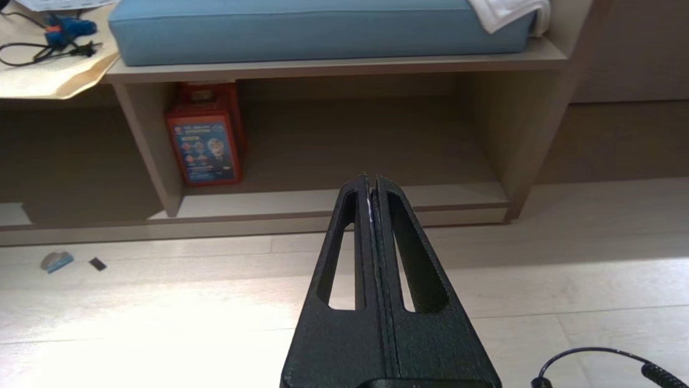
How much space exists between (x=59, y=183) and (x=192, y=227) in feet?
1.229

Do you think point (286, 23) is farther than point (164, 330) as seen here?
No

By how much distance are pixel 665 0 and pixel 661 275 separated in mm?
815

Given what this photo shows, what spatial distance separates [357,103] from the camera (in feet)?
4.113

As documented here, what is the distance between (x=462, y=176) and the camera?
1.025 metres

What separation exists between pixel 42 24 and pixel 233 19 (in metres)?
0.437

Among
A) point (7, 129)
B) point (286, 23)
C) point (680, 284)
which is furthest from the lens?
point (7, 129)

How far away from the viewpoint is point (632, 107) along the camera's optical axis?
1393mm

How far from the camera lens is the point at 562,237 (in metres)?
0.982

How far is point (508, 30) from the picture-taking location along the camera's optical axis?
2.300 ft

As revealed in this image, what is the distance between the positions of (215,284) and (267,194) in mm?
238

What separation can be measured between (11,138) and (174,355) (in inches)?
33.34

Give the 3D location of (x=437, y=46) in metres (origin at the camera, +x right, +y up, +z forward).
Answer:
(0.161, 0.257, 0.714)

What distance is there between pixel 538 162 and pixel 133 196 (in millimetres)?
932

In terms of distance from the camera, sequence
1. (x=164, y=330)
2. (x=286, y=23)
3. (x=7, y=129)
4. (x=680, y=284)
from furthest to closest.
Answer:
(x=7, y=129)
(x=680, y=284)
(x=164, y=330)
(x=286, y=23)

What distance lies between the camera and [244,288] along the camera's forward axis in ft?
2.827

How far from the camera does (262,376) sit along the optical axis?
0.725 metres

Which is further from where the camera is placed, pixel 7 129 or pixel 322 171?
pixel 7 129

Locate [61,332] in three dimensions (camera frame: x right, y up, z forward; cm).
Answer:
(-56.3, -27.6, 77.6)

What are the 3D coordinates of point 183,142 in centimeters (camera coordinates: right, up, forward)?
(-36.0, 11.5, 89.9)

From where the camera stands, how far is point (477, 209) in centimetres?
96.4

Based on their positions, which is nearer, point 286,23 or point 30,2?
point 286,23

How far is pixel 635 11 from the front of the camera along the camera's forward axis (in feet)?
3.946
